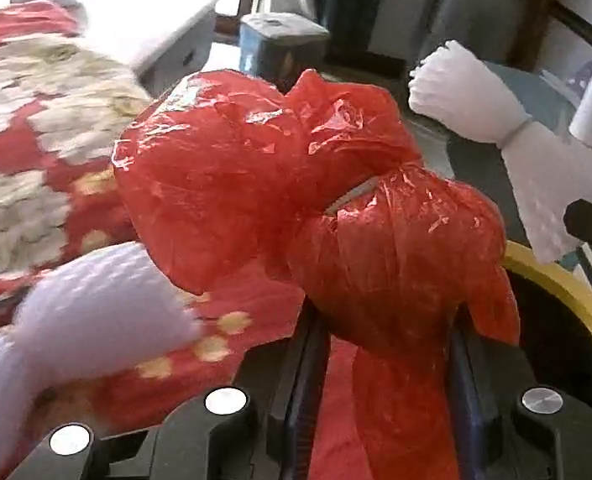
Camera-to-surface at <568, 249> range? Round it. Reply in plain English.
From the lens, the surface at <568, 249> is about 24 cm away.
How far is the surface at <250, 1> from where the picture was taken? Round it. Reply in plain English.
Along the camera's viewing axis, the surface at <250, 1> is 215 cm out.
Depth reading at the surface at <552, 70>? Round it. Reply in plain English.
The estimated depth of the surface at <552, 70> from the camera is 158 cm.
Depth to the surface at <16, 326>, please. Round it. Reply in plain English.
The scene depth at the surface at <16, 326> is 19 cm.
Give me the direct distance from the surface at <394, 414> to the surface at <16, 326>. Round it. Reply in plain English.
The actual distance between the surface at <394, 414> and the surface at <16, 326> is close to 16 cm.
Which has the larger distance to the camera, the surface at <394, 414> or the surface at <489, 479>? Reply in plain English.
Of the surface at <394, 414> and the surface at <489, 479>, the one farther from the camera is the surface at <394, 414>.
Are the camera and the surface at <588, 125> more than 200 cm apart? (yes/no)
no
